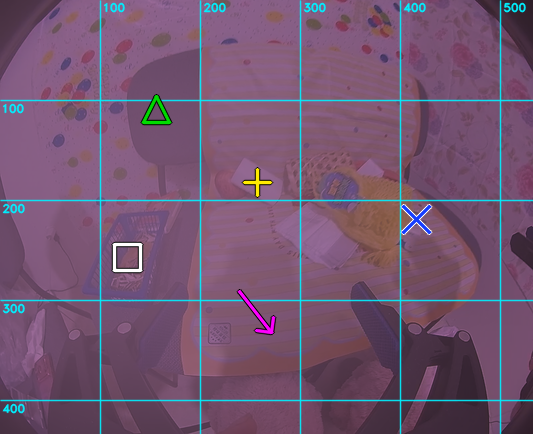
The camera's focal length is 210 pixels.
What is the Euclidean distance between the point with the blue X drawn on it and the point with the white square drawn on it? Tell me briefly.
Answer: approx 21.1 inches
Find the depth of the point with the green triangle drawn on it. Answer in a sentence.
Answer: I'd estimate 13.8 inches.
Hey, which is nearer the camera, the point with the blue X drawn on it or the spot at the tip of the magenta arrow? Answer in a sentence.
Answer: The spot at the tip of the magenta arrow is closer to the camera.
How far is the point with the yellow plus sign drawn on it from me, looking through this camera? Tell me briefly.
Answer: Depth: 15.5 inches.
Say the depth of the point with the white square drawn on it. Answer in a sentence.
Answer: Its depth is about 11.2 inches.
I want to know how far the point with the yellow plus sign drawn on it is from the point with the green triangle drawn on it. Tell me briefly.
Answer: Best guess: 11.2 inches.
